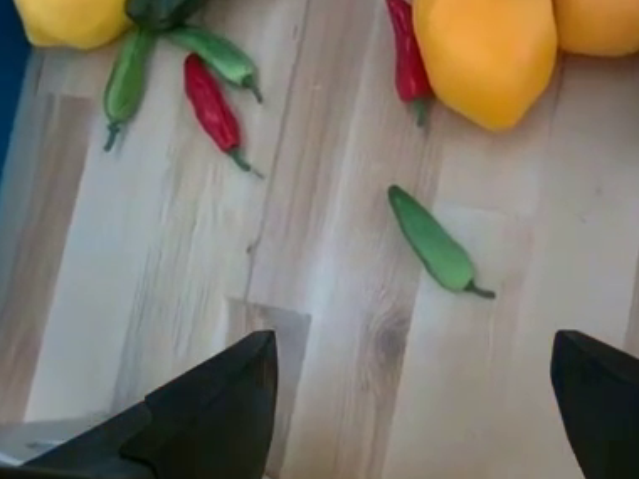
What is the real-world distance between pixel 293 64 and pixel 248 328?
0.126 metres

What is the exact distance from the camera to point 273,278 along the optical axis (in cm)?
25.2

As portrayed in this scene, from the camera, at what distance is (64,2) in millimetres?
255

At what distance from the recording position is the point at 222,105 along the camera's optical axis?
0.261 m

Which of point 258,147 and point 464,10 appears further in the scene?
point 258,147

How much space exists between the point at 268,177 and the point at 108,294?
9.7 cm

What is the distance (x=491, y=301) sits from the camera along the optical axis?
8.92 inches

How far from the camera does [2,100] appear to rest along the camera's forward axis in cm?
28.7

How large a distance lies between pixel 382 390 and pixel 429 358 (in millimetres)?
25

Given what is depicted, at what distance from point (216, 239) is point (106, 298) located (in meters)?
0.062

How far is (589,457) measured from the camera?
8.7 centimetres

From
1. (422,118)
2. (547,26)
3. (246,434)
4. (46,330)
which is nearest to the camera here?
(246,434)

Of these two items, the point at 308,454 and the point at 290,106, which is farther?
the point at 290,106

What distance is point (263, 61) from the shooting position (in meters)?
0.270

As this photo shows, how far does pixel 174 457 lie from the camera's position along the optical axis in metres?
0.063

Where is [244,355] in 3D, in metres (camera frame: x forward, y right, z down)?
(0.093, -0.013, 0.020)

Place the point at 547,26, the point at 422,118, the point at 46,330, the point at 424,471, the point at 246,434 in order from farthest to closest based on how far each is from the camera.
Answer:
the point at 46,330 → the point at 422,118 → the point at 424,471 → the point at 547,26 → the point at 246,434

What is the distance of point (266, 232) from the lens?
256 millimetres

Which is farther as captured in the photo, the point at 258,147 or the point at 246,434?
the point at 258,147

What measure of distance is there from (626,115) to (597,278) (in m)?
0.071

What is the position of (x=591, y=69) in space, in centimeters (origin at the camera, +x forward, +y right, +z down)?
(23.0, 11.8, -7.4)

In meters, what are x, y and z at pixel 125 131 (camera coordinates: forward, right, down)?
(0.282, -0.096, -0.053)

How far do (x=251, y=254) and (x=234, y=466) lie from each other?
0.178m
